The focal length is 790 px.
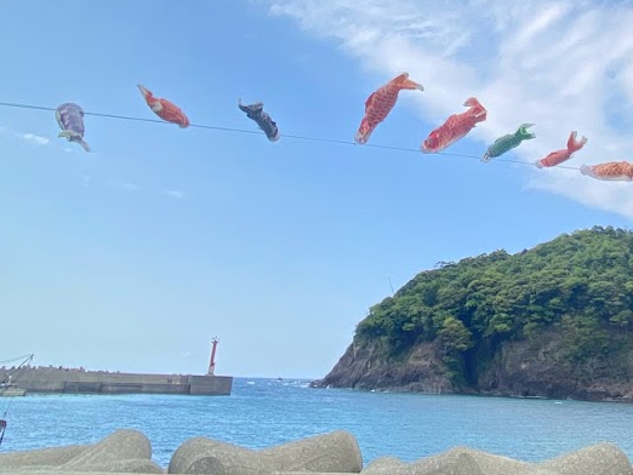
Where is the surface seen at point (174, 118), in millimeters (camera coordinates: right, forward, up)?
(-1903, 11453, 1728)

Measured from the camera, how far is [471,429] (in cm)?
5522

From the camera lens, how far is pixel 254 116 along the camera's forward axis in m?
11.3

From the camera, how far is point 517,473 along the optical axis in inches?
244

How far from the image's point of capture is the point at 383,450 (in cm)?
3961

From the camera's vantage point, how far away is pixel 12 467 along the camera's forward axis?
270 inches

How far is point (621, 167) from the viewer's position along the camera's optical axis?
35.8 feet

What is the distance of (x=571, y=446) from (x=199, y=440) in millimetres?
39038

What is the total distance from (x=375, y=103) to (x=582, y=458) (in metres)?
6.05

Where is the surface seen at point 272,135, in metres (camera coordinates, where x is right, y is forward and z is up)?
(-0.55, 11.27, 1.48)

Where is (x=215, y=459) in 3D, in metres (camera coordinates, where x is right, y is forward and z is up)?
(-0.61, 5.86, -1.45)

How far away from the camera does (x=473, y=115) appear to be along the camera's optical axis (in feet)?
36.1

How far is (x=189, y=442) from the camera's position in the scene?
7375mm

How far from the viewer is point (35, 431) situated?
54099 millimetres
